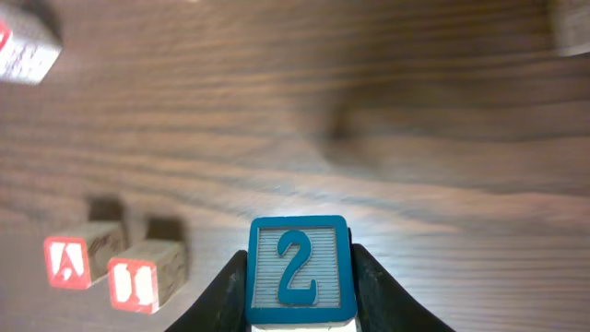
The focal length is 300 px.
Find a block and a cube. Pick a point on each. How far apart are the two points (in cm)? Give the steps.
Block: pixel (148, 270), depth: about 16.5 cm
Cube: pixel (80, 248), depth: about 17.4 cm
Offset in the image plane: about 4.6 cm
Depth offset = 17.4 - 16.5 = 0.9 cm
Straight-line distance = sqrt(offset in the image plane^2 + depth offset^2) = sqrt(4.6^2 + 0.9^2) = 4.7 cm
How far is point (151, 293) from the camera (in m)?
0.165
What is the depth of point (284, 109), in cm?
16.7
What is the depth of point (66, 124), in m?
0.201
